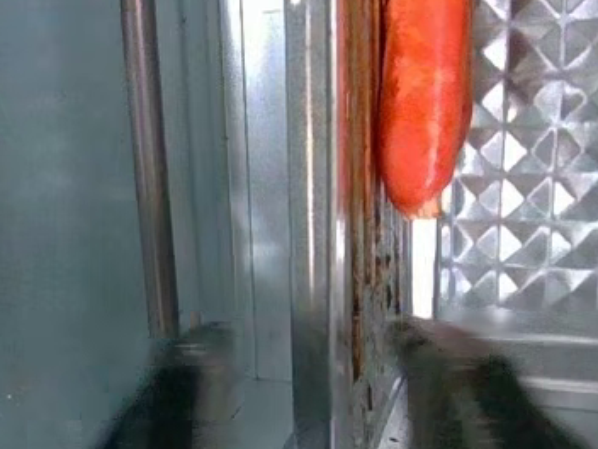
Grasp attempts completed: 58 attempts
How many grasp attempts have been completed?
58 attempts
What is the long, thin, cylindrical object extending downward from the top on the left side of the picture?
Rod
How far away from the viewer does pixel (551, 323) sit?
0.262 m.
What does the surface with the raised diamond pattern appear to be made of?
Shiny metal
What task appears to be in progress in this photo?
The gripper appears to be reaching toward an upright frame, although its exact purpose is not clear.
